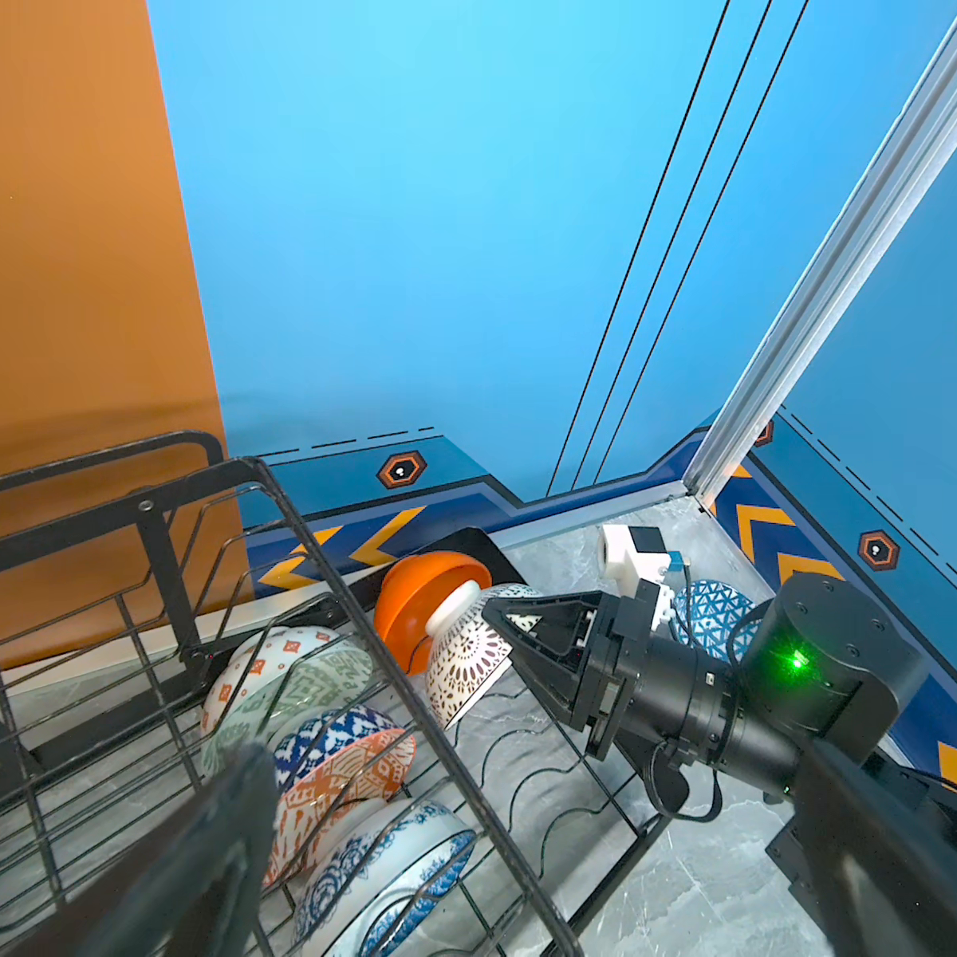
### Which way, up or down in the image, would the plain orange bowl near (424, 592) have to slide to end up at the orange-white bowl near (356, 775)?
Down.

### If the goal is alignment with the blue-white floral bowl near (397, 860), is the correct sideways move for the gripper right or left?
Left.

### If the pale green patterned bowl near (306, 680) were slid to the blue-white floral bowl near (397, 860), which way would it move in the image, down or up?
Down.

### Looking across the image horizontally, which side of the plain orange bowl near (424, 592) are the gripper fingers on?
Right.

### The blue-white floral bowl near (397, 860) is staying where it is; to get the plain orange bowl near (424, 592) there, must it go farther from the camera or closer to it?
Closer.

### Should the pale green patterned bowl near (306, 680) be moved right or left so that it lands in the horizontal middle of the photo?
Right.

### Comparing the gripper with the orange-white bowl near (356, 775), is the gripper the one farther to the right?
Yes.

